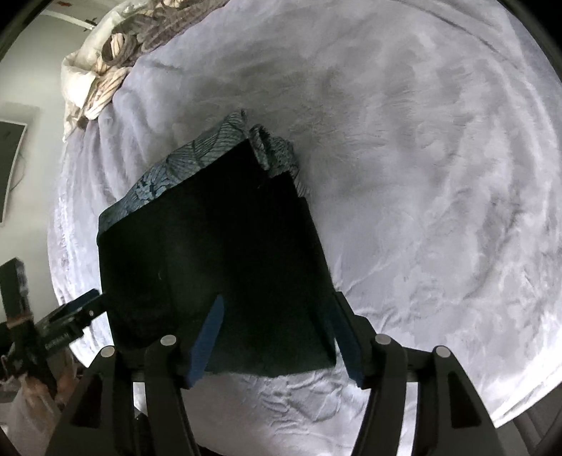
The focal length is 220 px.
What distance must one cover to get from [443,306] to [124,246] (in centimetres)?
31.2

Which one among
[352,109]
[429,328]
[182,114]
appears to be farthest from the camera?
[182,114]

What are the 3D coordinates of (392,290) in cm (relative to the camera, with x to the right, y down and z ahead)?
(8.7, 4.7, 14.9)

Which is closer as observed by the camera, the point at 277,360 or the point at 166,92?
the point at 277,360

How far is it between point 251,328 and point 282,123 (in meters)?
0.19

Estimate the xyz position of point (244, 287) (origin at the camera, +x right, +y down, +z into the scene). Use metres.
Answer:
(-0.028, 0.045, 0.160)

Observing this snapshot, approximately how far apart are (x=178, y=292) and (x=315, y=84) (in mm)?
240

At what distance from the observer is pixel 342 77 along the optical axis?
177mm

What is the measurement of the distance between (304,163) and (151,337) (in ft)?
0.77

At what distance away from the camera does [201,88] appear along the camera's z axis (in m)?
0.24

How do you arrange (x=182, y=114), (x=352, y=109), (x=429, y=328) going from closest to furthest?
(x=429, y=328), (x=352, y=109), (x=182, y=114)

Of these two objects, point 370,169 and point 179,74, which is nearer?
point 370,169

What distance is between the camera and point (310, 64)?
190 millimetres

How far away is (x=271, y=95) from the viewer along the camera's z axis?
0.20 meters

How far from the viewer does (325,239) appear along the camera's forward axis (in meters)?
0.17

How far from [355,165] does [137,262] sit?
8.98 inches

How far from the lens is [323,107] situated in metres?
0.18

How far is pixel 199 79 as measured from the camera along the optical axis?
24.4cm

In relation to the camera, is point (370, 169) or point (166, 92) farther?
point (166, 92)

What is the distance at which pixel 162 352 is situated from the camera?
0.202ft

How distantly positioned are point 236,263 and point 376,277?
0.11 meters

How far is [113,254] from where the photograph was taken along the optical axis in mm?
201

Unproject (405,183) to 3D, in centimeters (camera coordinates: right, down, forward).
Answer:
(9.9, -3.7, 15.3)
